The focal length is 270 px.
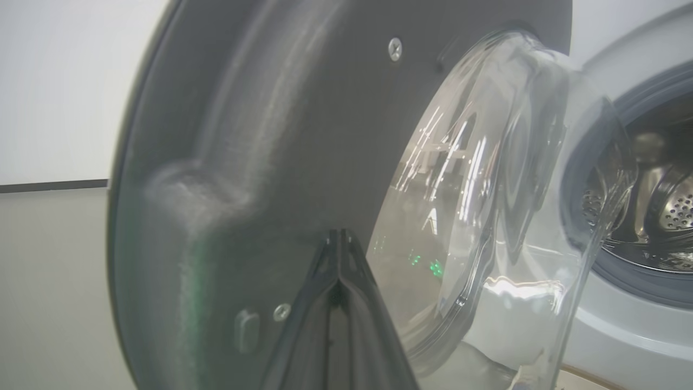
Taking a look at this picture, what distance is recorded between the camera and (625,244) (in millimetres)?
381

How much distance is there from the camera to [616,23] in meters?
0.287

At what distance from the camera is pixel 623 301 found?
39.7 centimetres

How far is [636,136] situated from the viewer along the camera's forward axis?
31.8 centimetres

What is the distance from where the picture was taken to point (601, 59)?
12.44 inches

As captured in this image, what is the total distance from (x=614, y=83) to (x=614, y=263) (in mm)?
264

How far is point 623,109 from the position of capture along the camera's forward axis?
322mm

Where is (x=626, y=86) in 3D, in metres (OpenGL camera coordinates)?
(0.353, 0.155, -0.313)

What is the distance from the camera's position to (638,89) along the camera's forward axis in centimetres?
30.7

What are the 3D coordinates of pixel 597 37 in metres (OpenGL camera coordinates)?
(0.305, 0.209, -0.301)

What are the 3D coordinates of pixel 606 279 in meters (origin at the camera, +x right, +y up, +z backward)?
(0.412, -0.112, -0.402)

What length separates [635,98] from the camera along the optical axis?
0.312 metres

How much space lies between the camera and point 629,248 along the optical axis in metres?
0.381
